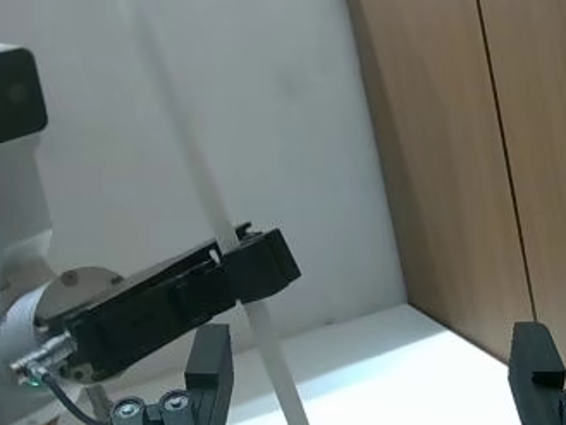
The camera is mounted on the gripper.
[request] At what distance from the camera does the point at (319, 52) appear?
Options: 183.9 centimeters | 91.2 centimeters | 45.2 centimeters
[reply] 91.2 centimeters
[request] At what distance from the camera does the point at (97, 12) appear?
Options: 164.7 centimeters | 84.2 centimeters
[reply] 84.2 centimeters
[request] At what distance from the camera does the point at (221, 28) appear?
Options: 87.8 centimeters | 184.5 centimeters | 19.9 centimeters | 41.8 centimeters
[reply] 87.8 centimeters
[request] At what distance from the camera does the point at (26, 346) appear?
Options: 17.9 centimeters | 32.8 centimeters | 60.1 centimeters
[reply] 32.8 centimeters
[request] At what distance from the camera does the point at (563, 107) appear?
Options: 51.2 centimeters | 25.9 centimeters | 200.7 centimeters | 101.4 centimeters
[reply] 51.2 centimeters
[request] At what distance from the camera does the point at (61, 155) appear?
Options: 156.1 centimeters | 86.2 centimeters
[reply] 86.2 centimeters
